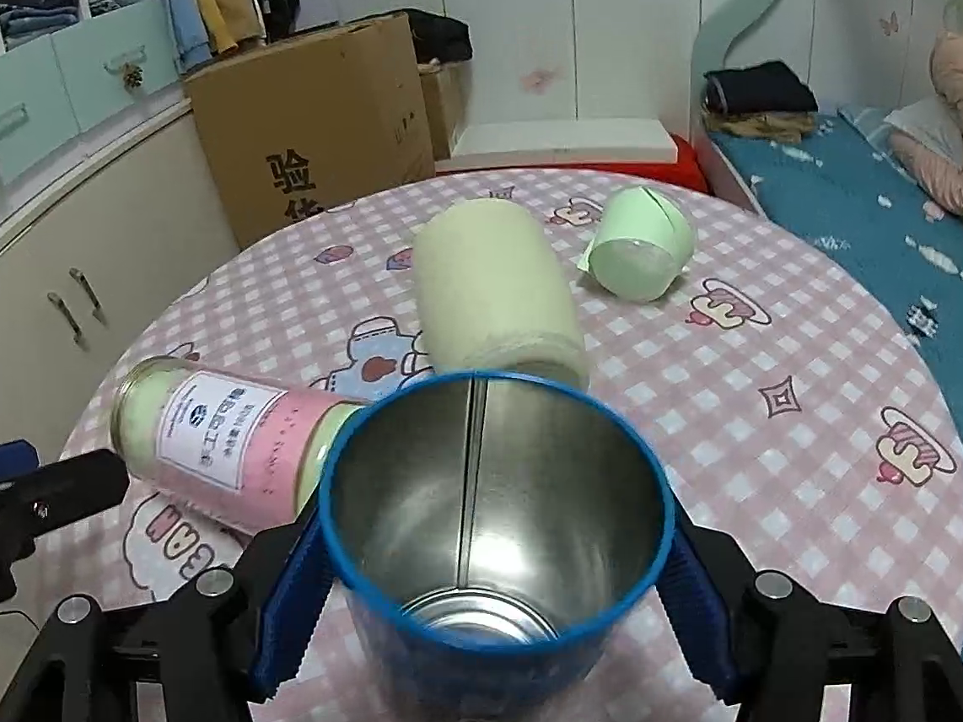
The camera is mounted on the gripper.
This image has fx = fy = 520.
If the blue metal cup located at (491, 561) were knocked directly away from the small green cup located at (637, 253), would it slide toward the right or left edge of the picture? left
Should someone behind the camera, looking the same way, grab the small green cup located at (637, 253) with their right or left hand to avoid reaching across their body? right
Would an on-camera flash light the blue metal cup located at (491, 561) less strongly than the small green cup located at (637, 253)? no
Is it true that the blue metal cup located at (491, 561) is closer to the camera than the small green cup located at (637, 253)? yes
